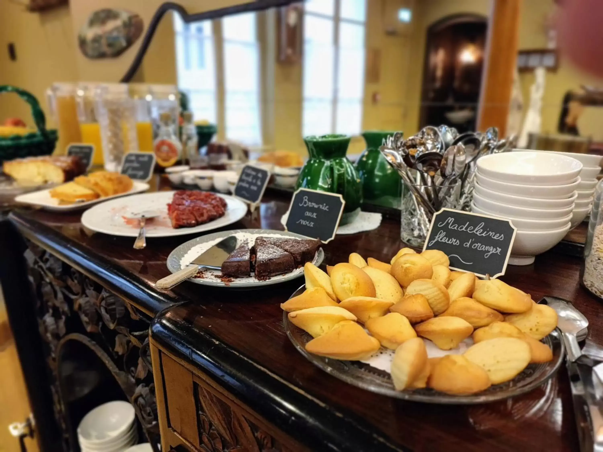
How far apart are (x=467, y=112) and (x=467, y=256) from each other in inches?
154

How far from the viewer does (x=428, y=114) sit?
184 inches

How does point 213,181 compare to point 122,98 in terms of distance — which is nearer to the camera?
point 213,181

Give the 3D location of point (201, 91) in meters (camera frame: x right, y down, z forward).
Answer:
(-0.82, -1.10, 3.46)

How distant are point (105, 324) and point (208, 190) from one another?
53 cm

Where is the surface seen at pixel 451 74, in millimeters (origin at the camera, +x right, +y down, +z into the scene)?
(1883, -1904, 5348)

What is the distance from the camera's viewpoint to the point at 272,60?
12.2 ft

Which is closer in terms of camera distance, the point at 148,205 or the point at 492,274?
the point at 492,274

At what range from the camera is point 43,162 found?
52.0 inches

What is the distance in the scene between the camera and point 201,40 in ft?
11.0

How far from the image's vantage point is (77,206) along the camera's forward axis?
1043mm

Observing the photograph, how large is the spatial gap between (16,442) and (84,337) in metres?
0.81

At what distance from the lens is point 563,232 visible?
662 mm

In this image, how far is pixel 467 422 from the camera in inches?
14.6

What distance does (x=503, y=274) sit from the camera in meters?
0.64

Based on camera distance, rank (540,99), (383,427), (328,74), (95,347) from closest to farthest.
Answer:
1. (383,427)
2. (95,347)
3. (540,99)
4. (328,74)

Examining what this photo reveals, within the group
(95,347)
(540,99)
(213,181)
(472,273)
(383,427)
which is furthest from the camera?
(540,99)

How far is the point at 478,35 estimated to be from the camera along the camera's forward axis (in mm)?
5172

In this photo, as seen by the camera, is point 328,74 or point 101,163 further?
point 328,74

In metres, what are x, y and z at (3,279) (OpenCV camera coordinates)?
(-0.78, 0.14, 1.12)

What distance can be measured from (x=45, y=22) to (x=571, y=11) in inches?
131

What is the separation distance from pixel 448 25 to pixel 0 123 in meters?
4.66

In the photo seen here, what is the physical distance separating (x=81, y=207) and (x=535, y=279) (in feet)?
3.33
